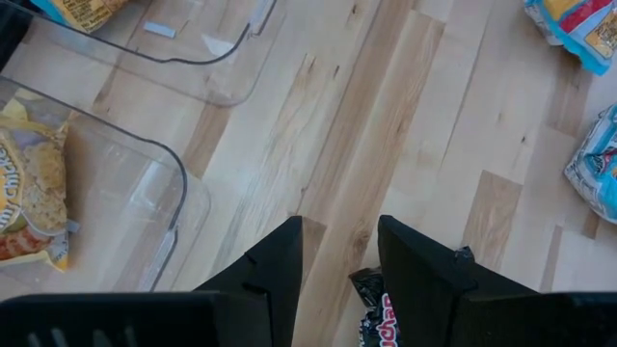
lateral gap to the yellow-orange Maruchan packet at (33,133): 24.5 centimetres left
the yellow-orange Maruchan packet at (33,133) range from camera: 26.0 centimetres
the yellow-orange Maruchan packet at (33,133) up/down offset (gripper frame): 0.1 centimetres up
